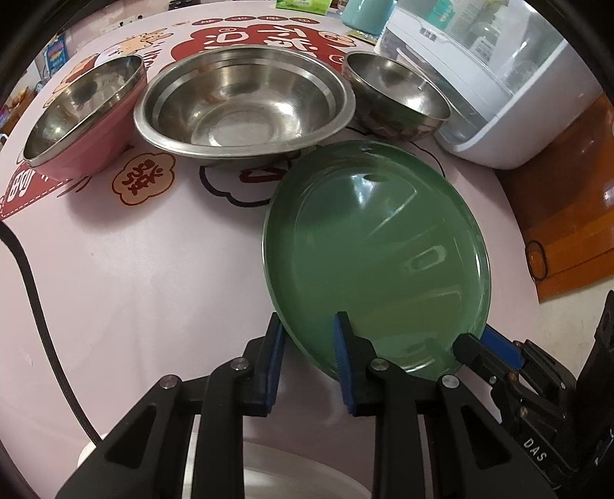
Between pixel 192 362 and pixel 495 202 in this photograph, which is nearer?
pixel 192 362

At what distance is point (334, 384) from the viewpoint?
124 millimetres

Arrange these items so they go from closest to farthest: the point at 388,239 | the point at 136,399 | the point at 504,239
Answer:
the point at 136,399 → the point at 388,239 → the point at 504,239

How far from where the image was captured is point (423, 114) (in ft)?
0.44

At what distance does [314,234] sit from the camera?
14.0 centimetres

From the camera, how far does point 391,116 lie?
147 millimetres

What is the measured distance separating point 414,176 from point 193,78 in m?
0.20

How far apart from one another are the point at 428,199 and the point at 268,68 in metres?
0.17

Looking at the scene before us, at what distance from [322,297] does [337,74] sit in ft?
0.54

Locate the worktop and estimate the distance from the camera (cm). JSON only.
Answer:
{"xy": [134, 276], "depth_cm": 11.8}

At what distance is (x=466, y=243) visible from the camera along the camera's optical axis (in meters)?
0.16

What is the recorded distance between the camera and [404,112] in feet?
0.45

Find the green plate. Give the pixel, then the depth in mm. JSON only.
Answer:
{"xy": [376, 253], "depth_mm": 147}

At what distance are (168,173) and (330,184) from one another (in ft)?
0.38

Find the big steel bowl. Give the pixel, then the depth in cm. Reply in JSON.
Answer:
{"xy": [246, 104], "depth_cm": 16.3}

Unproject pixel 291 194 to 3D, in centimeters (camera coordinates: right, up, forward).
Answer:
(-0.9, 3.9, 13.6)

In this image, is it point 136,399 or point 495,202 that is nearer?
point 136,399

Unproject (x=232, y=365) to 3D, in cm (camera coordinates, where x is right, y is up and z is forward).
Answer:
(-2.7, -3.9, 7.8)

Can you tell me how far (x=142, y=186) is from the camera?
0.14 metres

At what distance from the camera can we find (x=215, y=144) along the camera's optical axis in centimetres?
15.6
